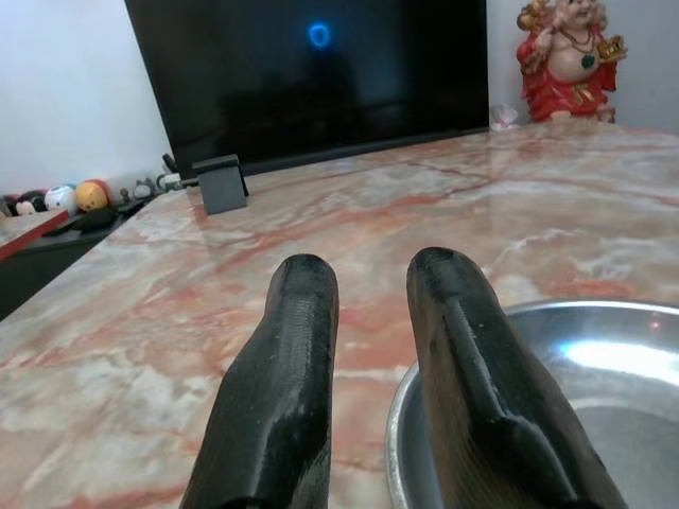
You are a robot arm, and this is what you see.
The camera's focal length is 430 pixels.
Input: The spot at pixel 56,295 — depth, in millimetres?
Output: 477 mm
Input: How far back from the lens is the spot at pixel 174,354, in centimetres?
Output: 32 cm
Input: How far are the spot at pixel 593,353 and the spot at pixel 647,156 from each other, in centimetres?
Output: 46 cm
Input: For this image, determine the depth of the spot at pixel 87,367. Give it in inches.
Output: 13 in
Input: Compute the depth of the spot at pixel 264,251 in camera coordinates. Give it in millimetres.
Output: 479 mm
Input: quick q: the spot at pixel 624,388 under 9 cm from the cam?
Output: no
